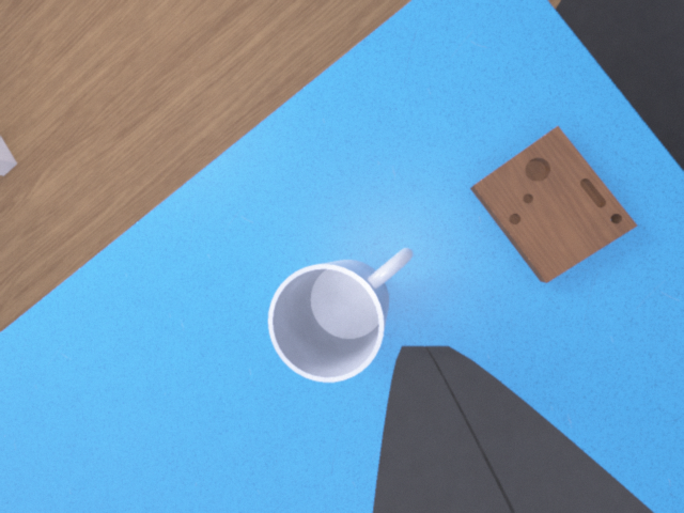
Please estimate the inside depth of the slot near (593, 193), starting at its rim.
8 millimetres
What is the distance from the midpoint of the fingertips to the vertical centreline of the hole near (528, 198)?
124 millimetres
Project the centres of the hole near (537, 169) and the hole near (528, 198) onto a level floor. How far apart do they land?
25 millimetres
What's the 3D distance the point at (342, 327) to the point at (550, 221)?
204 millimetres
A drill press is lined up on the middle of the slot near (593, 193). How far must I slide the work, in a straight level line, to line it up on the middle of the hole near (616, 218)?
27 millimetres
